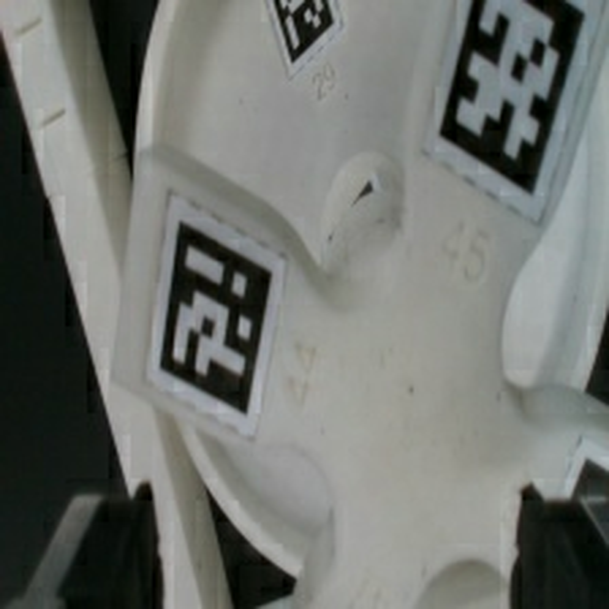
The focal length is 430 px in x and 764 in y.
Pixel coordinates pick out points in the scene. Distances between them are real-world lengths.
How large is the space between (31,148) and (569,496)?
0.219m

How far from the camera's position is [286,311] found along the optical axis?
0.088 meters

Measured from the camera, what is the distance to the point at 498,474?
0.093 m

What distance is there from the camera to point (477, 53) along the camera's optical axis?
0.079m

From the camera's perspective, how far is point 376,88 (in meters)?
0.183

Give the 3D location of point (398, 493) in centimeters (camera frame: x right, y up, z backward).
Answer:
(2.0, -2.4, -9.4)

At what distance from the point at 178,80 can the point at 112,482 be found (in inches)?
4.92

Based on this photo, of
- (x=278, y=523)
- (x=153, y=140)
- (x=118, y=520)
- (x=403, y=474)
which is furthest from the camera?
(x=278, y=523)

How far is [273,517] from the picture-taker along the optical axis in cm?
21.5

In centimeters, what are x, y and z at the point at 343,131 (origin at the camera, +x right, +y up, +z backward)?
(1.5, 4.1, -18.7)

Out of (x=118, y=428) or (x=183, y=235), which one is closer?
(x=183, y=235)

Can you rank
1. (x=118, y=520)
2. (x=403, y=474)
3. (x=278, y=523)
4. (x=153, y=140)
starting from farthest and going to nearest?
(x=278, y=523) > (x=153, y=140) > (x=403, y=474) > (x=118, y=520)

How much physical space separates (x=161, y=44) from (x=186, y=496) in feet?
0.372

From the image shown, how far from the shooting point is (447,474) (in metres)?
0.093

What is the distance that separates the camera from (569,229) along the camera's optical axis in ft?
0.614

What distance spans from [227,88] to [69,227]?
2.81 inches

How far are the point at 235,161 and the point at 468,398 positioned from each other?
5.05 inches

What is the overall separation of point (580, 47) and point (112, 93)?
0.586ft

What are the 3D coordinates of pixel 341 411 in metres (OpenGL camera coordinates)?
(0.007, -0.013, -0.091)

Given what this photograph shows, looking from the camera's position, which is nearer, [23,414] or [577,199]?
[577,199]

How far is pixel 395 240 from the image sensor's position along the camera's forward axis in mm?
89

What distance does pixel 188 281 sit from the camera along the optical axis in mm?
88
